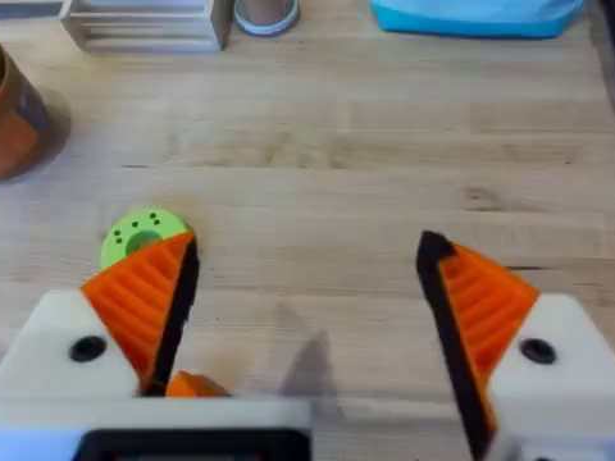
So how far away from us is the point at (x=318, y=138) in this picture? A rough figure will do.
Answer: 51 cm.
I'd like the distance from the camera to the point at (x=510, y=49). A rough figure will do.
Answer: 54 cm.
How far into the scene is the point at (x=169, y=133), counting from the camera? A rough figure will do.
Answer: 53 cm.
So how far away from us is the point at (x=414, y=241) in this picture? A rough figure will do.
Answer: 46 cm.
Need depth of the point at (x=145, y=224) from the camera. A rough figure will do.
Answer: 46 cm.
What depth would a depth sensor at the camera report for the point at (x=150, y=101)? A rough figure will do.
Answer: 55 cm.
Less than 30 cm from the camera: is that where the point at (x=82, y=202) is? Return a boolean.
Answer: False
Let me check the distance from the point at (x=169, y=133) to the point at (x=145, y=224). A rough figure will do.
Answer: 12 cm.
